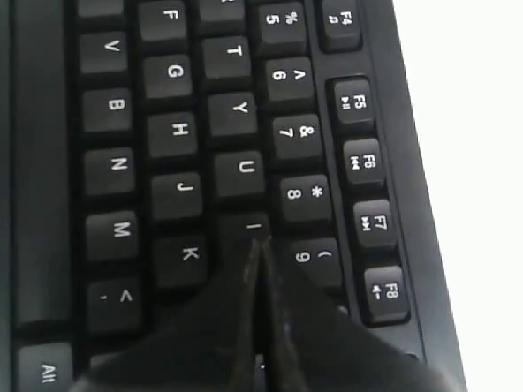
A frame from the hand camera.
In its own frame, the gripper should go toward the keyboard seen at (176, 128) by 2.5 centimetres to the left and 3.9 centimetres up.
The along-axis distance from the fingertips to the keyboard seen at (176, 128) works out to 2.9 centimetres.
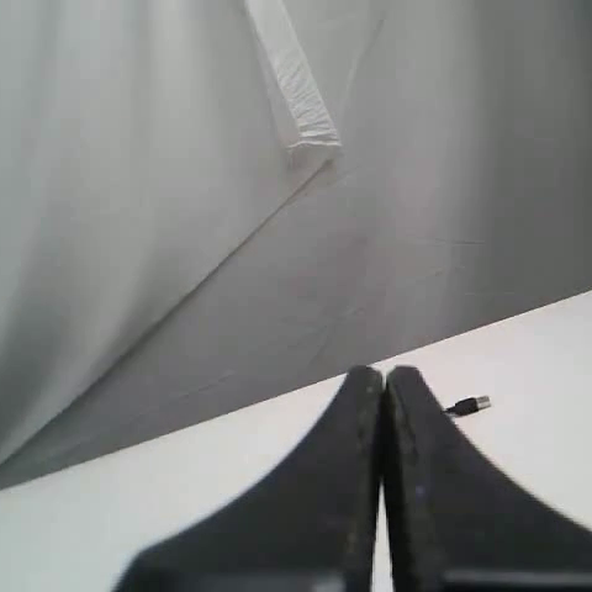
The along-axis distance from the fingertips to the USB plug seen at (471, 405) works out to 35.4 centimetres.
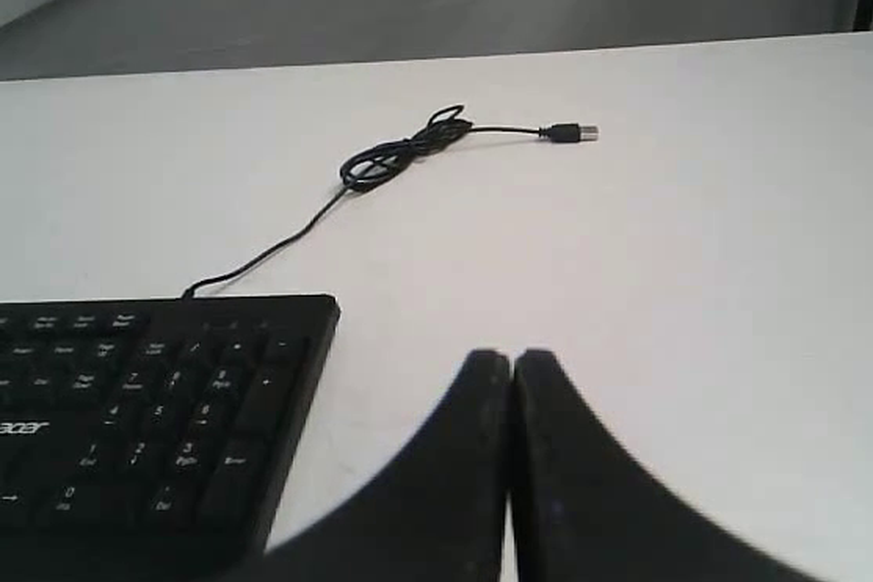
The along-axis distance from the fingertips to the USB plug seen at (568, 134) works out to 39.1 centimetres.
